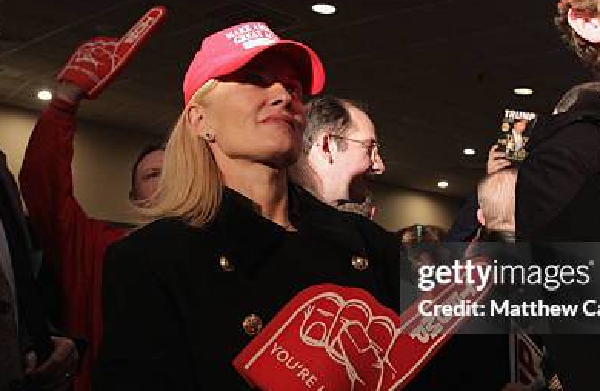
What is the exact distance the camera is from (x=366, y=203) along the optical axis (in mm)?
2792

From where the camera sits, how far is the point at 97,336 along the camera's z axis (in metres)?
2.33

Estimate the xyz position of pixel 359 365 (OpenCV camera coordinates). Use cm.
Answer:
(9, 26, 125)

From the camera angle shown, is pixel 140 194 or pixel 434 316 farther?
pixel 140 194

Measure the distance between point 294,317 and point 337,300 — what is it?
84 mm

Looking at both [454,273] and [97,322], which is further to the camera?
[97,322]

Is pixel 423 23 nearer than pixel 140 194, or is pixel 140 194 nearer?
pixel 140 194

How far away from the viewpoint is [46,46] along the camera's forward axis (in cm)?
733

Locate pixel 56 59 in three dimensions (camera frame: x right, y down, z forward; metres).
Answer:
(-2.33, -1.30, 7.72)

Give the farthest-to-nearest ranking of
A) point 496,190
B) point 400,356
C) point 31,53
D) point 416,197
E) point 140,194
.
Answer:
1. point 416,197
2. point 31,53
3. point 140,194
4. point 496,190
5. point 400,356

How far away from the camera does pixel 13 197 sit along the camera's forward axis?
1.76m

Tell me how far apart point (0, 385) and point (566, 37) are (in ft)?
3.99

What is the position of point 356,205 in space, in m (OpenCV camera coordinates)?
(0.19, 0.03, 2.70)

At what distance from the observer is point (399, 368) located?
1286 mm

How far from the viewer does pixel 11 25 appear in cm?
678

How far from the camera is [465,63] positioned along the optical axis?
7.48m

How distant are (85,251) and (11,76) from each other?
6731 mm

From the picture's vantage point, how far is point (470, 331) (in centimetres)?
162

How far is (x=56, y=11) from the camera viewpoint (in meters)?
6.38

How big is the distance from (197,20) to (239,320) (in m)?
5.34

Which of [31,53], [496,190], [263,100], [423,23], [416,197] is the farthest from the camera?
[416,197]

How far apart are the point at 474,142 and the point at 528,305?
998 centimetres

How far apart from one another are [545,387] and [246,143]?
0.86 meters
